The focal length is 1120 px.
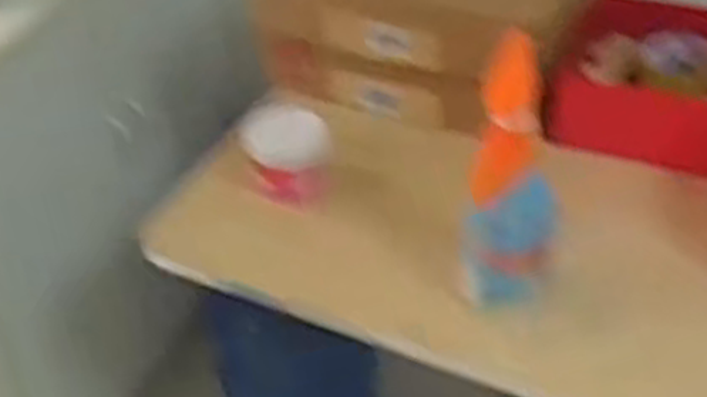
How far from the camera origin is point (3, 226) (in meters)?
1.521

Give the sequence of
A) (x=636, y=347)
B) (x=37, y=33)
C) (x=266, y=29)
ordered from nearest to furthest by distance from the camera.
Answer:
(x=636, y=347) < (x=266, y=29) < (x=37, y=33)

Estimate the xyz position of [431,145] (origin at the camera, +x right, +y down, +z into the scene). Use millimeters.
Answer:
(87, -58, 1242)

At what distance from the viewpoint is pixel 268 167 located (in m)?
1.243

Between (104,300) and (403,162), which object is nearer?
(403,162)

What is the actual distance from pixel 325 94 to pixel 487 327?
0.380 m

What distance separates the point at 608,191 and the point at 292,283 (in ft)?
1.167

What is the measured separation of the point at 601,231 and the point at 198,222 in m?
0.438

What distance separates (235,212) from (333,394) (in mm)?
689

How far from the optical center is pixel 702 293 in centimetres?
116.5

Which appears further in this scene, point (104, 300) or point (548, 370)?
point (104, 300)

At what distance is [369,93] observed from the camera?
1397 mm

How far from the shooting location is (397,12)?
1357 millimetres

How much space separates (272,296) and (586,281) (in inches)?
13.43

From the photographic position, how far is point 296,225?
123.9 cm

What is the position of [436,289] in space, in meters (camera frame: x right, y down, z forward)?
(0.091, 0.100, 1.233)

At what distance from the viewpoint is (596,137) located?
1.282 meters

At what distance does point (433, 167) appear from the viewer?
1.240m

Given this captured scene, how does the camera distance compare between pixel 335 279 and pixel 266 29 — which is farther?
pixel 266 29

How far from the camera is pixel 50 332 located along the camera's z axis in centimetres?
161.0

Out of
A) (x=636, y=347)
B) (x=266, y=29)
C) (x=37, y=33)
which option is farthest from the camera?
(x=37, y=33)

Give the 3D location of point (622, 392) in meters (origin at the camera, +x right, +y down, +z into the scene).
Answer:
(0.281, 0.202, 1.174)

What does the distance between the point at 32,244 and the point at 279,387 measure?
0.483 meters
